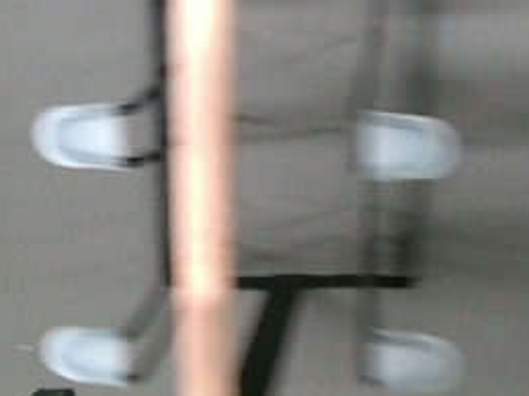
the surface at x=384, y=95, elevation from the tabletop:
0.0 cm
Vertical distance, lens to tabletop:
38.5 cm
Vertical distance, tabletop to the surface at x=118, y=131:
15.2 cm
